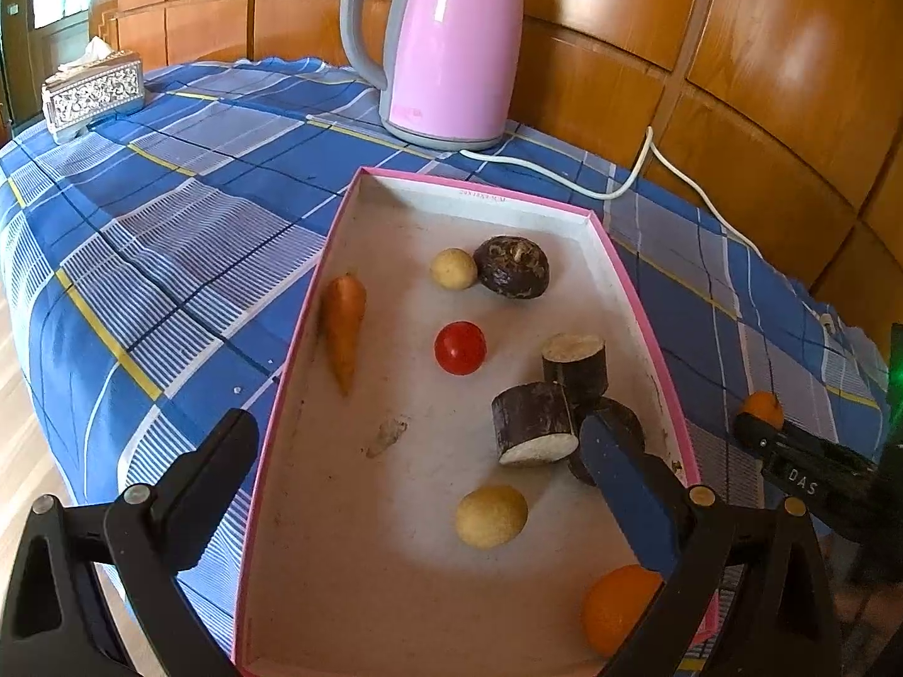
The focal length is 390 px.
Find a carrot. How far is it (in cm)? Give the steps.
Position in the image: (342, 308)
Endpoints: (332, 371), (349, 273)
Span in the image = √((349 − 332)² + (371 − 273)²) = 99 px
True span ≈ 5.0 cm
Distance from the camera = focal length × true span / span in the image = 390 × 5.0 / 99 = 19.7 cm
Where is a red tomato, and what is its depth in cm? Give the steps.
Position in the image: (461, 348)
Endpoints: (460, 321), (460, 375)
Span in the image = 375 − 321 = 54 px
True span ≈ 2.6 cm
Distance from the camera = focal length × true span / span in the image = 390 × 2.6 / 54 = 18.8 cm
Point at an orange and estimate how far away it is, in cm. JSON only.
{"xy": [615, 601], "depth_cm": 9.5}
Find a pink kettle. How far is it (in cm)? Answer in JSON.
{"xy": [444, 81], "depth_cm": 33.6}
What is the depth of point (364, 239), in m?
0.26
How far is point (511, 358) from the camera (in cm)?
20.5
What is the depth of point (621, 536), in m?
0.14
